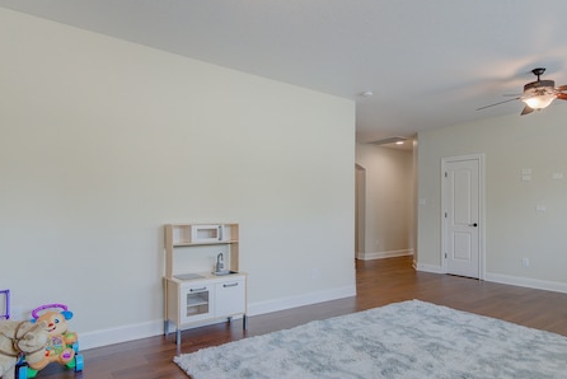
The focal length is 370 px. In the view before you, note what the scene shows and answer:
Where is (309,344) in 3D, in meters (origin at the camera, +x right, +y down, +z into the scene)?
(0.24, 1.37, 3.26)

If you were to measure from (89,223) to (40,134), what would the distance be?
2.72 feet

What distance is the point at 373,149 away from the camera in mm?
8690

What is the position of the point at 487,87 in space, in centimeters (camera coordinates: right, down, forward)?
(259, -130, 451)

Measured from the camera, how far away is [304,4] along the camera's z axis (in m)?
2.82

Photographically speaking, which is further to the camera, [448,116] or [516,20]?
[448,116]

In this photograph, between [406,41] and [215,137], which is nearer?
[406,41]

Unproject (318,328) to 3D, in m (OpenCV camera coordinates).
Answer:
(0.36, 1.39, 3.65)

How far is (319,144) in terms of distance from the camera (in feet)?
16.3

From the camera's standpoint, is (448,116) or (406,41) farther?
(448,116)

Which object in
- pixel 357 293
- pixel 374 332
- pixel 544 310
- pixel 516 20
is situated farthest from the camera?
pixel 357 293

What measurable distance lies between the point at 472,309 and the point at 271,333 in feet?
8.27

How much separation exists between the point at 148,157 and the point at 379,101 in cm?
325

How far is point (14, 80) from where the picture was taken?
3154 mm

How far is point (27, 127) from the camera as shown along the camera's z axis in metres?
3.18

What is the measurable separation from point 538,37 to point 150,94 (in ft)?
11.9

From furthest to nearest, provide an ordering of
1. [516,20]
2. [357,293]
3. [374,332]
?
1. [357,293]
2. [374,332]
3. [516,20]

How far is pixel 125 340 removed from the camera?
3.48m

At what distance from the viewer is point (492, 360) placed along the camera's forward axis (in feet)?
9.20

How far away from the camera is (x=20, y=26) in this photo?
3182 mm

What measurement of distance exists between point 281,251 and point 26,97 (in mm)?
2899

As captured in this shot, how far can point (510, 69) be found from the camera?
154 inches

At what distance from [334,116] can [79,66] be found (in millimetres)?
3043
